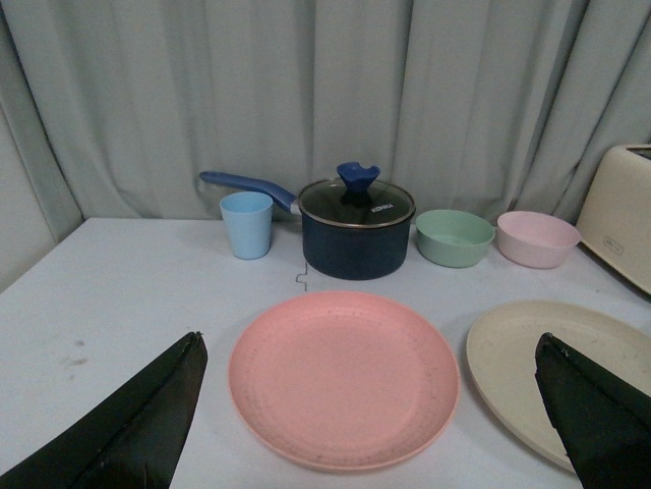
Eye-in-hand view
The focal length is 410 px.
(1) Estimate the true distance between the beige plate at (x=511, y=361) and the pink plate at (x=345, y=376). In m, please. No need to be exact.
Solution: 0.18 m
(2) Guess how far the point at (x=276, y=150) is from the lens. In m, please. No need to be exact.
Solution: 0.63 m
(3) What distance separates the point at (x=216, y=446) from the point at (x=276, y=150), in m? No need to be exact.
Solution: 0.43 m
(4) closer to camera: the beige plate at (x=511, y=361) or the point at (x=59, y=186)?
Solution: The beige plate at (x=511, y=361)
(5) What's the camera depth reading for the point at (x=224, y=459), in m? No need to be exact.
Solution: 0.35 m
(6) Guess how far the pink plate at (x=345, y=376) is from the lens. In m, please. No need to be exact.
Solution: 0.43 m
(7) What's the depth to the point at (x=243, y=161), in m? No need to be exact.
Solution: 0.64 m
